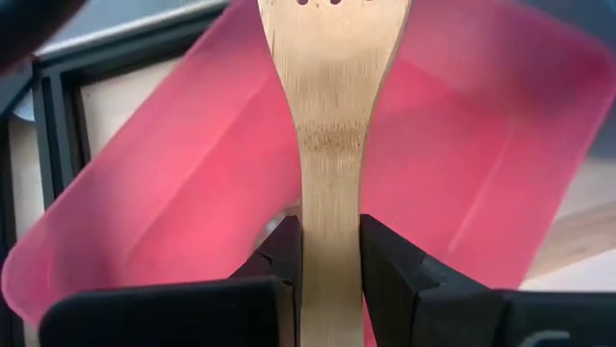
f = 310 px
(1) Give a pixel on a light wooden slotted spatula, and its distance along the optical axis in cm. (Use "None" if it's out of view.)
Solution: 331,87, 11 centimeters
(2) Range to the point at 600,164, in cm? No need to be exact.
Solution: 21 centimeters.
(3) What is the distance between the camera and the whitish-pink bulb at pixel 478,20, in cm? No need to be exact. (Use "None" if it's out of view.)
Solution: None
